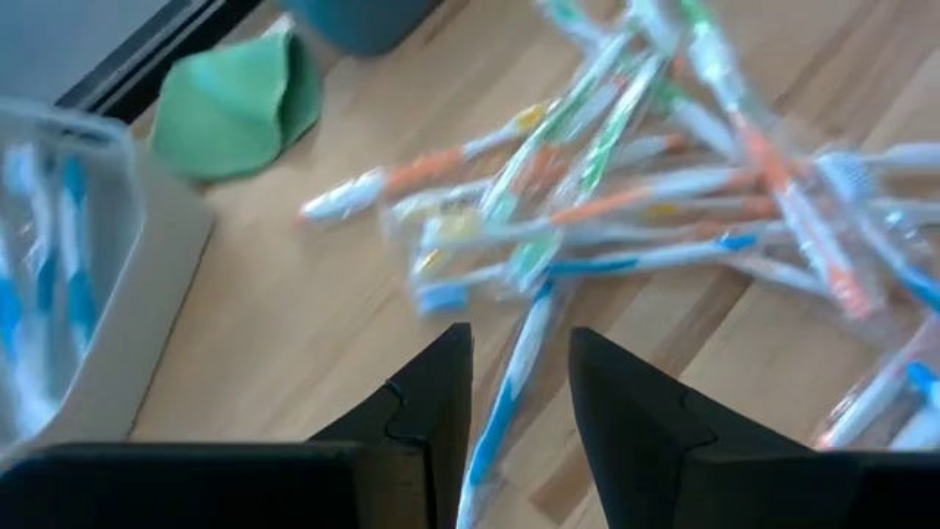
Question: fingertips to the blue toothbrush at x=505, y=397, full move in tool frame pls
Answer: right 0.7 cm, then down 9.9 cm, then forward 12.3 cm

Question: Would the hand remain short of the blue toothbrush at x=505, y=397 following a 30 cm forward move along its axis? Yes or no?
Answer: no

